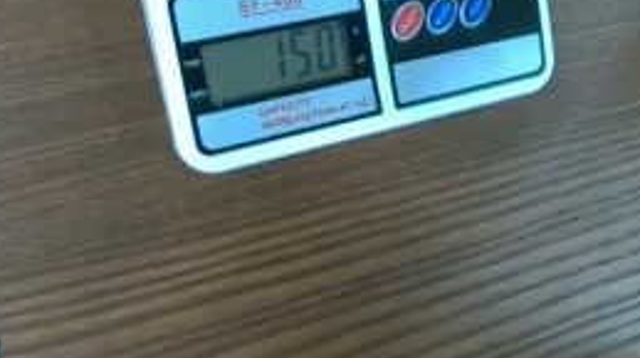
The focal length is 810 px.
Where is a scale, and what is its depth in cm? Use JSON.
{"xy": [347, 3], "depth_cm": 28.2}
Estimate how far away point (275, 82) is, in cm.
27.5
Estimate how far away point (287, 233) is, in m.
0.293
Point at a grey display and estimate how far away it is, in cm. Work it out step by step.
Location: (287, 60)
Edges: (205, 77), (346, 48)
Apparent size = √((346 − 205)² + (77 − 48)²) = 144 px
Actual size ≈ 5.0 cm
Distance = focal length × actual size ÷ apparent size = 810 × 5.0 ÷ 144 = 28.1 cm
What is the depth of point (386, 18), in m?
0.290
